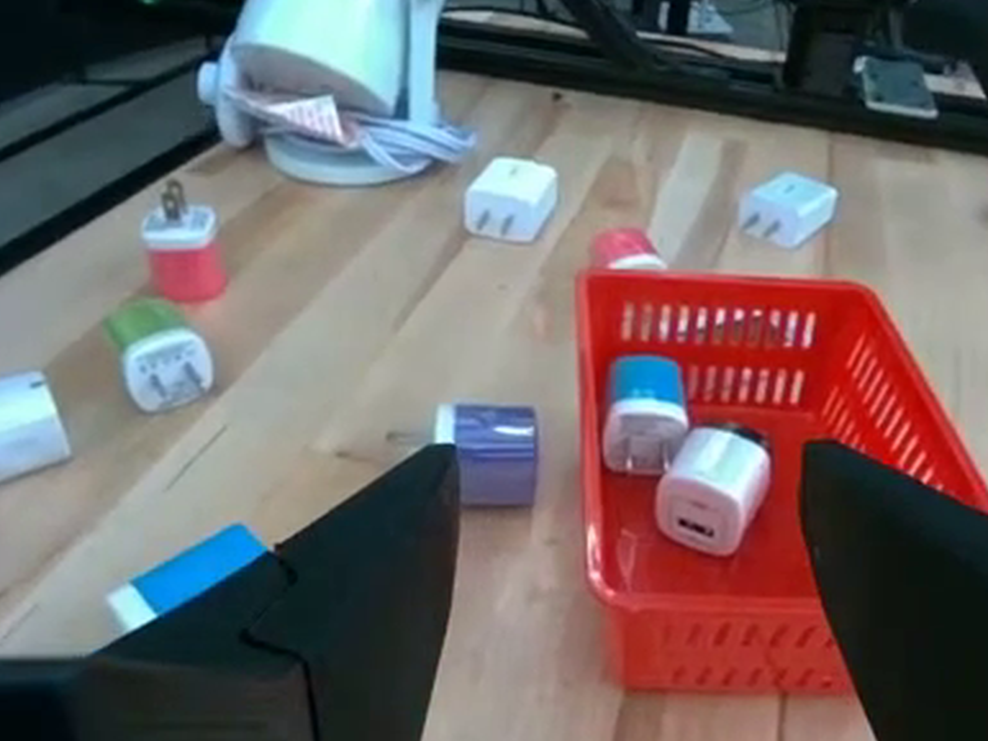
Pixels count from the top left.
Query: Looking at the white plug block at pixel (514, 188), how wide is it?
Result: 4.5 centimeters
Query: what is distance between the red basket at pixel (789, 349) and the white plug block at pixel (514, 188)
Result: 18.1 centimeters
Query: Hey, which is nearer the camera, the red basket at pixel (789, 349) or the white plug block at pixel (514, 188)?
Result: the red basket
